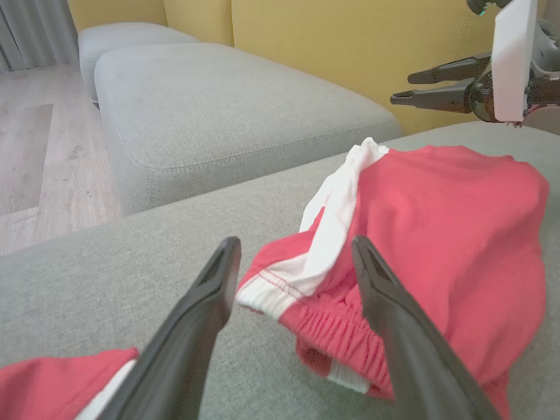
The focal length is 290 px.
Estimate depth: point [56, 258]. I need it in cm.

21.6 centimeters, roughly.

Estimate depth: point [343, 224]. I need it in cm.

13.6 centimeters, roughly.

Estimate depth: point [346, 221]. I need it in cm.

13.9 centimeters, roughly.

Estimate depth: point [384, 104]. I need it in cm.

68.3 centimeters, roughly.

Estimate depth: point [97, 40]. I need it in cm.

136.9 centimeters, roughly.

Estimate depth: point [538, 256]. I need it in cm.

16.1 centimeters, roughly.

